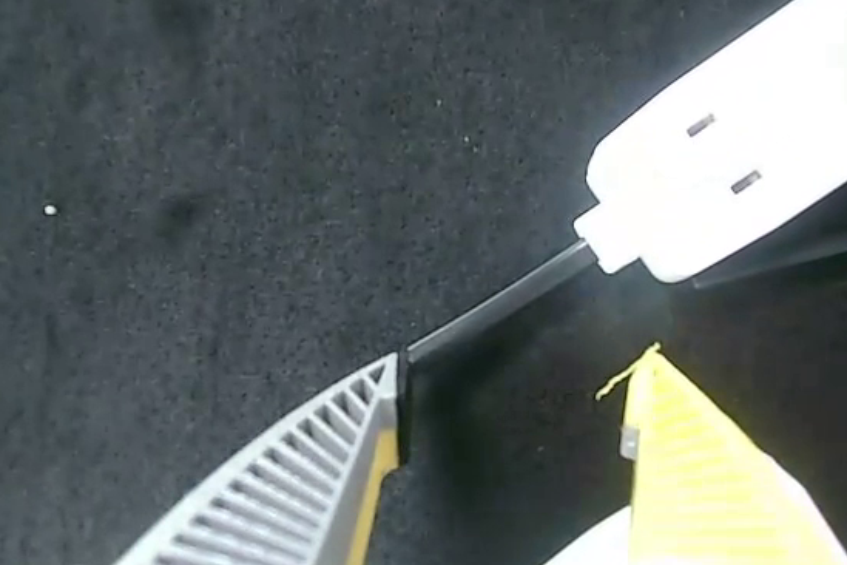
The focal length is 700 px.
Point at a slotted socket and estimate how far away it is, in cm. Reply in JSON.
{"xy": [733, 152], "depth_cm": 11.7}
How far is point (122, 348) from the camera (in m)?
0.146
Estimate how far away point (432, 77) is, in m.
0.144
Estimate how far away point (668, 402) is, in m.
0.112
